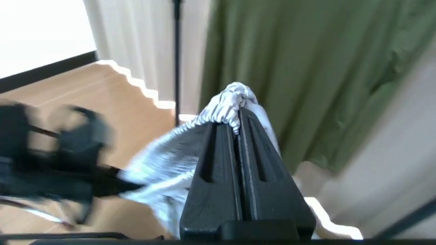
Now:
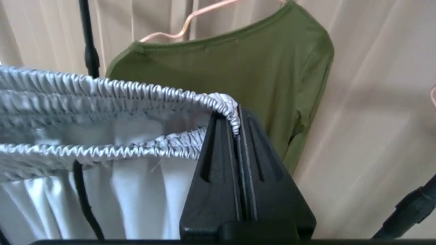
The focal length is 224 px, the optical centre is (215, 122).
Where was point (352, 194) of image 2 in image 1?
[427, 159]
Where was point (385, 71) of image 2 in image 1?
out of view
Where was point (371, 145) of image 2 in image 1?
out of view
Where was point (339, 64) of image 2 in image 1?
out of view
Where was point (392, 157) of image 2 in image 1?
out of view
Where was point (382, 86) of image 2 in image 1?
out of view
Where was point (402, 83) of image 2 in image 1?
out of view
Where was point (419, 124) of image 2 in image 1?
out of view
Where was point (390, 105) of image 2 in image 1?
out of view
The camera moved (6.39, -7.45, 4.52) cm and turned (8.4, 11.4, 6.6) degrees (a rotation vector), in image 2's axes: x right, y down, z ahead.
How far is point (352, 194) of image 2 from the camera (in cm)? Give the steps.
Same point in image 1: (427, 159)
Lens distortion: small
Without the rotation = (427, 159) rotated by (-8.4, -11.4, -6.6) degrees = (363, 166)
Disparity in y = 166 - 194 = -28 px
Pixels from centre = 166 - 122 = 44 px
Depth = (focal length * move down - pixels from centre * move ahead) / disparity = (224 * (-7.45) - 44 * 4.52) / (-28) = (-1668.8 - 198.88) / (-28) = -1867.68 / (-28) = 66.7 cm
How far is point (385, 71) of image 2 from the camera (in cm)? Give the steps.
Same point in image 1: out of view, so can't triangulate
Estimated depth ≈ 45.6 cm
